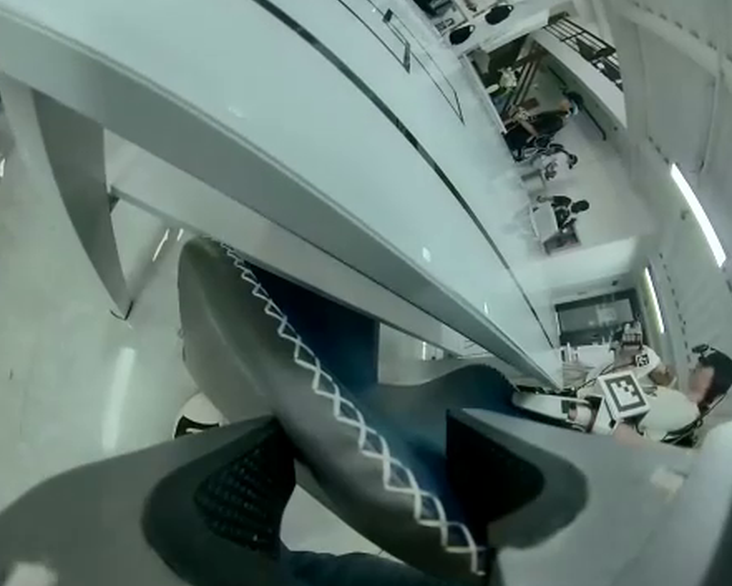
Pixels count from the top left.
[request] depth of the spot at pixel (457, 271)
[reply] about 0.091 metres
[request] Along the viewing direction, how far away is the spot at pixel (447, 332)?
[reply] about 0.515 metres
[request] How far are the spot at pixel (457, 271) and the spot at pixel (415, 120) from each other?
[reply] about 0.068 metres
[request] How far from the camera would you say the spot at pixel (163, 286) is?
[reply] about 0.607 metres
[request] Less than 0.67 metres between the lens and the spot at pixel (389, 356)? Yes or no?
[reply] no
